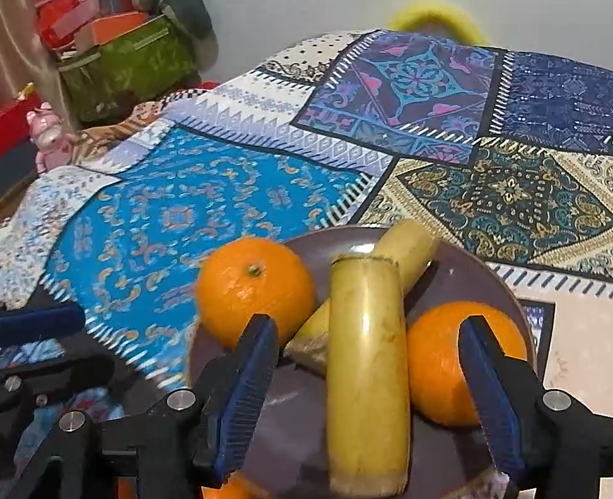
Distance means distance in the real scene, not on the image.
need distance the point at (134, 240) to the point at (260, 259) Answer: Around 16.3cm.
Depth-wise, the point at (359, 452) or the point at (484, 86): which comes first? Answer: The point at (359, 452), it seems.
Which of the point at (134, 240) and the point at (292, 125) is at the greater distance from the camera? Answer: The point at (292, 125) is the farther one.
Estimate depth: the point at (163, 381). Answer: Somewhere near 22.1cm.
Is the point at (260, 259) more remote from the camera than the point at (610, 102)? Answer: No
